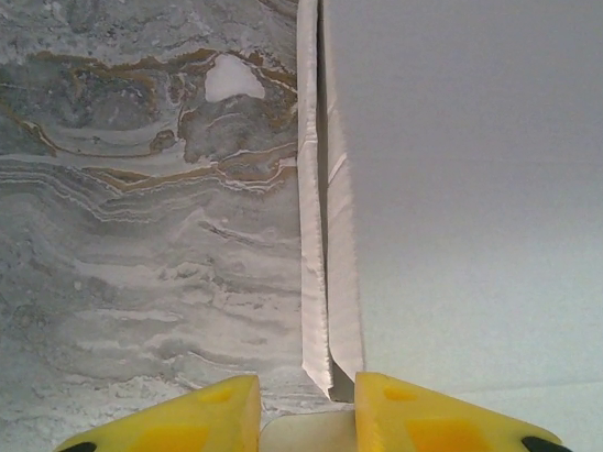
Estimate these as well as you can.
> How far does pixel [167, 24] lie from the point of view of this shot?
15.7 centimetres
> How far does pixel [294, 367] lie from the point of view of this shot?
15.2 centimetres
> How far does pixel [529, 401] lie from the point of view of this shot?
14.2 centimetres
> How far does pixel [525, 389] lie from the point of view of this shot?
14.2 centimetres
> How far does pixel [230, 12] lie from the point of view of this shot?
16.2 centimetres
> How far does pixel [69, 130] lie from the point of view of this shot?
14.7 centimetres
